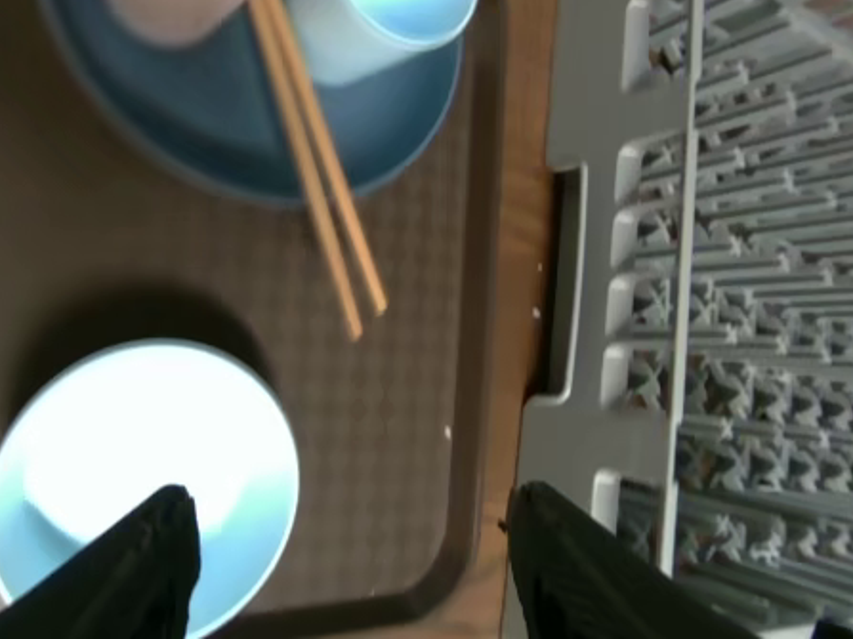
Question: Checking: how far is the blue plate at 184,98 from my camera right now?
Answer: 29.8 cm.

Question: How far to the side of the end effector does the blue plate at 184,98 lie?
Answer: 7.9 cm left.

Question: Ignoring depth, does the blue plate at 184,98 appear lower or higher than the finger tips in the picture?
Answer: Higher.

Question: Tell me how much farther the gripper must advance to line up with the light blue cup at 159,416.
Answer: 15.5 cm.

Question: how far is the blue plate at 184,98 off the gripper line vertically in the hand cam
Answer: 2.7 cm up.

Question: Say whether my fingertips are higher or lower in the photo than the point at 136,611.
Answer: Higher.

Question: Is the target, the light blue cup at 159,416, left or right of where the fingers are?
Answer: Left.

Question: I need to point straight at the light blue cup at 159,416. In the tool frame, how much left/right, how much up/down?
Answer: 8.4 cm left, then 9.9 cm down.

